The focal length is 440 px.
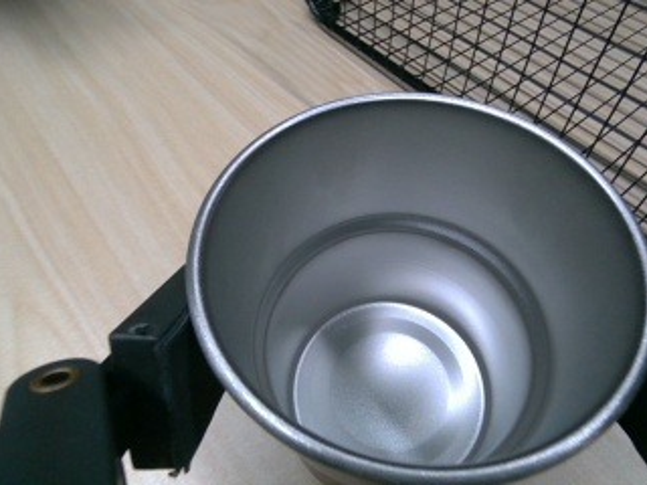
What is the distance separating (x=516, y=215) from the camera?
9.3 cm

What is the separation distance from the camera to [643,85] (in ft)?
0.74

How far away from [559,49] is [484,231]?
0.697 feet

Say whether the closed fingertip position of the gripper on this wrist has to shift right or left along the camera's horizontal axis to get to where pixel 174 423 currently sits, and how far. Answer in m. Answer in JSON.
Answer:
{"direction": "left", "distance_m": 0.041}

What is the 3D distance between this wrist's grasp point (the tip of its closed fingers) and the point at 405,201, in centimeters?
1.9

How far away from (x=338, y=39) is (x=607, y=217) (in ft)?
0.76

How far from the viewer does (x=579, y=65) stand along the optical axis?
24.0 centimetres

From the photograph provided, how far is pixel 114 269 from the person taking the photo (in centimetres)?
18.0

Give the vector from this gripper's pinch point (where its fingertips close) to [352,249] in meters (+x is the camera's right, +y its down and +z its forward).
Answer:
(-0.010, -0.007, 0.005)

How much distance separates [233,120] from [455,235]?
0.16 m

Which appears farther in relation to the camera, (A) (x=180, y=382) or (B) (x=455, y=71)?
(B) (x=455, y=71)

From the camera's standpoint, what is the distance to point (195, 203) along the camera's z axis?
0.649ft

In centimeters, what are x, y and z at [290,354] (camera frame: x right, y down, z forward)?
(-0.9, 3.0, 11.6)

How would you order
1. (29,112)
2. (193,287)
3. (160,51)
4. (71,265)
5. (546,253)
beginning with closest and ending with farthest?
(193,287)
(546,253)
(71,265)
(29,112)
(160,51)

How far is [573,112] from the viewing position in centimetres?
19.8

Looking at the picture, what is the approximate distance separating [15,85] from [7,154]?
58 millimetres

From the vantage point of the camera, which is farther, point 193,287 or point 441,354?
point 441,354

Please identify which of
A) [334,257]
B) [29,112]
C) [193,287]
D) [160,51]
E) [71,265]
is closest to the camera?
[193,287]

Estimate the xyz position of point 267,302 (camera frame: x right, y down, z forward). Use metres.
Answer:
(-0.012, 0.014, 0.101)

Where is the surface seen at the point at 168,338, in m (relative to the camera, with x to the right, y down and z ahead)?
(-0.023, 0.014, 0.068)

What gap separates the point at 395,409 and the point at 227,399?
62 mm

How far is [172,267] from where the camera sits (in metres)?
0.18

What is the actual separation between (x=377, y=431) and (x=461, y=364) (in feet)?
0.10

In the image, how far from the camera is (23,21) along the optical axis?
0.29m

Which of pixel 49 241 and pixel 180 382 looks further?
pixel 49 241

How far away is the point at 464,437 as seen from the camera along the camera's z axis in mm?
103

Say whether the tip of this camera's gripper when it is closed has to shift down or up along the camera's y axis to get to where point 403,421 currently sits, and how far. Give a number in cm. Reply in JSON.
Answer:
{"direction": "down", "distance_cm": 3.6}
